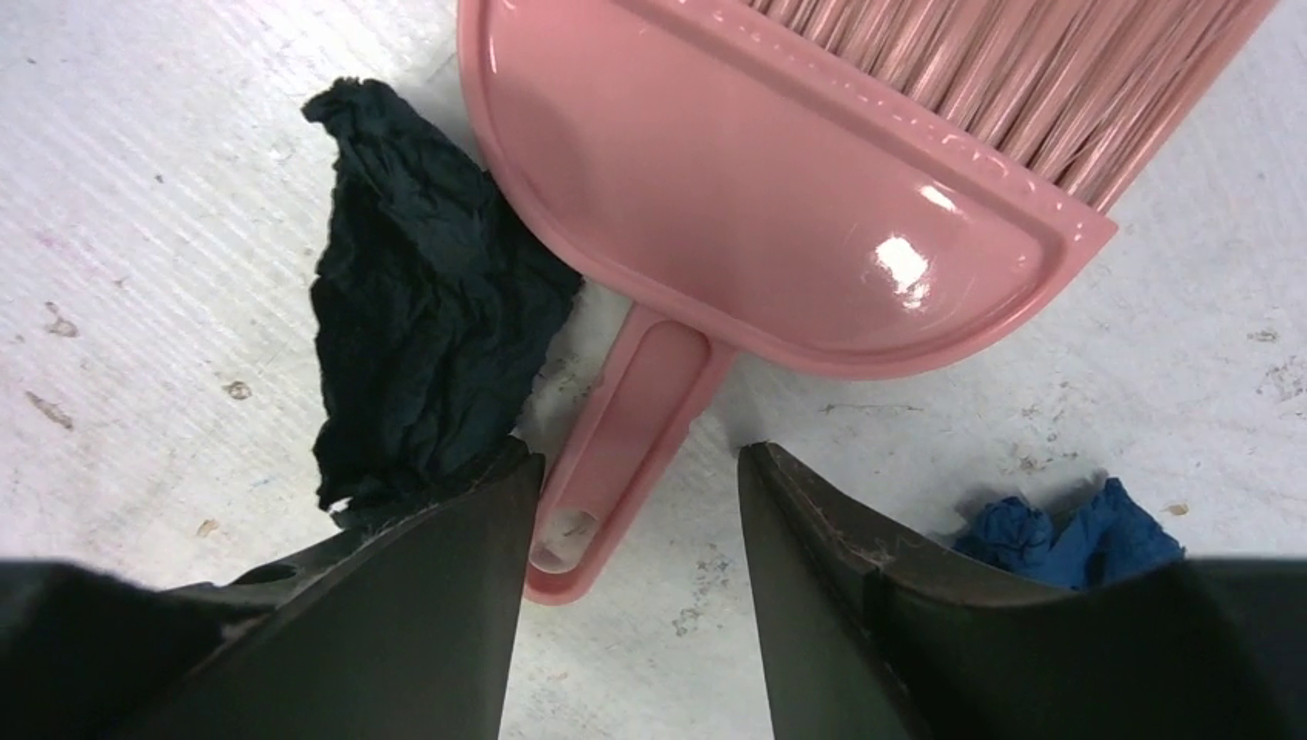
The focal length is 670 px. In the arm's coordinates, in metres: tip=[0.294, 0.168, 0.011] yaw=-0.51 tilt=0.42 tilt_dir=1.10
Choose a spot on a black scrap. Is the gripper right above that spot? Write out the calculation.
Black scrap: at (416, 355)
Going straight down, the gripper lands at: (635, 450)
Gap right in the picture ~ -0.040 m
Gap up in the picture ~ 0.029 m
Picture right, in the arm's axes = (cos(yaw), sin(yaw)) = (cos(-0.51), sin(-0.51)) = (0.873, -0.488)
Picture up, in the arm's axes = (-sin(yaw), cos(yaw)) = (0.488, 0.873)
Move = gap right * picture right + gap up * picture up = -0.040 * (0.873, -0.488) + 0.029 * (0.488, 0.873) = (-0.021, 0.045) m
New position = tip + move = (0.294, 0.168) + (-0.021, 0.045) = (0.273, 0.213) m
Length of the move = sqrt((-0.021)**2 + 0.045**2) = 0.050 m
Lined up (within 0.02 m)? 0.050 >= 0.02, so no
